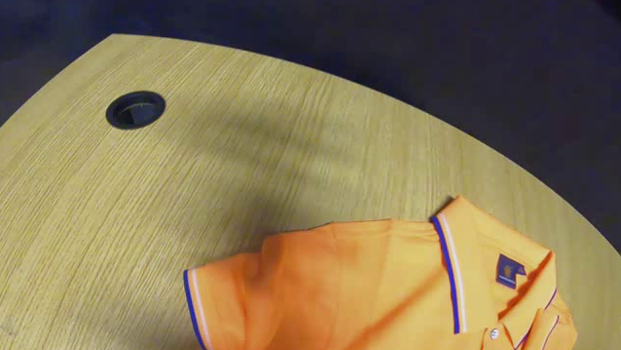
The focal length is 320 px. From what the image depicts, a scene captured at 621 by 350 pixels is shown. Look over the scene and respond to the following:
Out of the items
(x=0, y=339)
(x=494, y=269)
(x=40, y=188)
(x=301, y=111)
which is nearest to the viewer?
(x=0, y=339)

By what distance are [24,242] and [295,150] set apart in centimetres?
24.7

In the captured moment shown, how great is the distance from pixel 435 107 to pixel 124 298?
39.0 centimetres

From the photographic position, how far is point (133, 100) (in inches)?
11.14

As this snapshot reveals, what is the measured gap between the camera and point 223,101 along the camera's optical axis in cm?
30.6

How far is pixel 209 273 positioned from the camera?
0.176 meters

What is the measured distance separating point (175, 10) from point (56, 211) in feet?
1.037

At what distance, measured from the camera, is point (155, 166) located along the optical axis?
9.23 inches

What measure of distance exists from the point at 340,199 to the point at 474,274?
141 millimetres

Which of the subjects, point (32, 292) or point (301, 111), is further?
point (301, 111)

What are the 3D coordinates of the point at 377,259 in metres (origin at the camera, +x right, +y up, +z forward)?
(0.052, -0.069, 0.225)

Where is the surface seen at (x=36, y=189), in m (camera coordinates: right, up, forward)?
(-0.229, 0.000, 0.191)

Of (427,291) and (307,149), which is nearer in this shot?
(427,291)

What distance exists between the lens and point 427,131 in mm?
352

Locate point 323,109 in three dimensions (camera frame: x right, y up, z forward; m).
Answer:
(0.016, 0.080, 0.330)

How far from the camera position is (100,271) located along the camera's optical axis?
6.52 inches

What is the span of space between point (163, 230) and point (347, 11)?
0.986ft

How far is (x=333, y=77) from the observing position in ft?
1.235

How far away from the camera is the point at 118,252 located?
178mm

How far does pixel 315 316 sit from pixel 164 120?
23.6cm

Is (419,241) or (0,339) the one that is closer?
(0,339)

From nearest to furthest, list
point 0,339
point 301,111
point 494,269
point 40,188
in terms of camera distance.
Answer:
point 0,339, point 40,188, point 494,269, point 301,111

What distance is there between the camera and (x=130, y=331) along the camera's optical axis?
0.145 m
